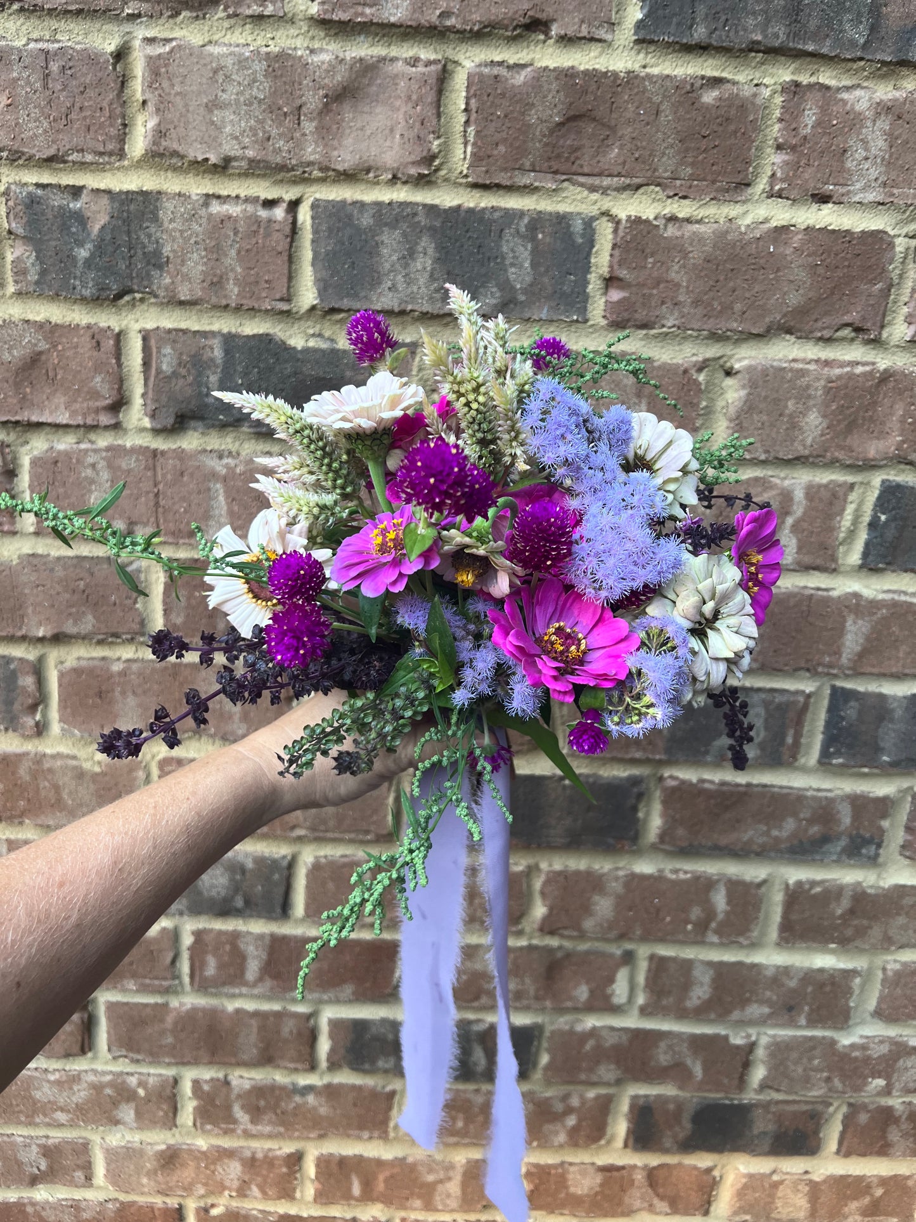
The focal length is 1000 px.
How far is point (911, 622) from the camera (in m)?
0.72
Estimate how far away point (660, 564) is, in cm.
49.0
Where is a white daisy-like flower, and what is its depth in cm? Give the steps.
Position in the image: (711, 619)
Endpoints: (696, 556), (723, 682)
Span in pixels = sqrt((723 - 696)^2 + (682 - 556)^2) = 129 px
Actual span: about 6.5 cm
Depth = focal length * actual span / span in pixels = 1000 * 6.5 / 129 = 50.4 cm
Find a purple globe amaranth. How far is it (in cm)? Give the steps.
Position in the image: (444, 481)
Endpoints: (402, 461), (494, 502)
Span in pixels = sqrt((494 - 402)^2 + (502 - 461)^2) = 101 px
Actual span: about 4.7 cm
Depth = focal length * actual span / span in pixels = 1000 * 4.7 / 101 = 46.5 cm
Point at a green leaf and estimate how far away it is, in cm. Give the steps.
Position in the image: (541, 742)
Endpoints: (494, 709), (594, 799)
Span in pixels = sqrt((594 - 494)^2 + (799 - 709)^2) = 135 px
Actual span: about 7.2 cm
Depth = focal length * actual span / span in pixels = 1000 * 7.2 / 135 = 53.3 cm
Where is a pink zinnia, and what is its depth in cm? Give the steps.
Position in the image: (563, 638)
Endpoints: (489, 611), (628, 666)
Span in pixels = sqrt((628 - 489)^2 + (666 - 611)^2) = 149 px
Actual span: about 7.4 cm
Depth = focal length * actual span / span in pixels = 1000 * 7.4 / 149 = 49.7 cm
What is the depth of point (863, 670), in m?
0.73
